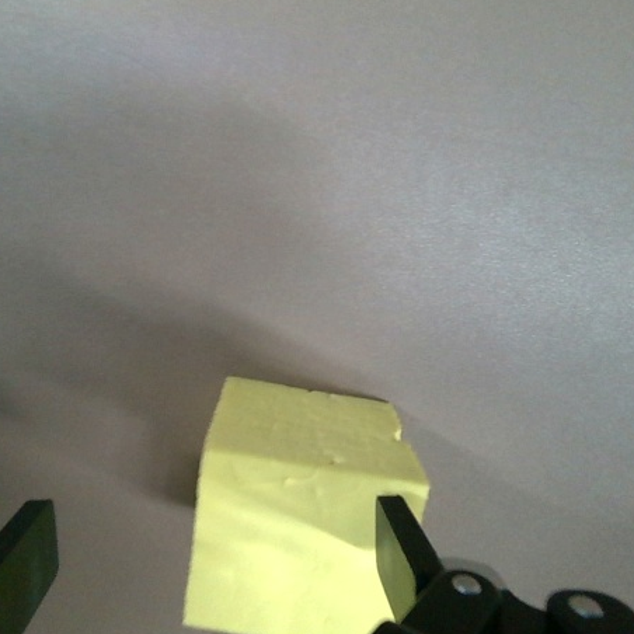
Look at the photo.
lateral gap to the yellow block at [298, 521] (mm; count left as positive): -23
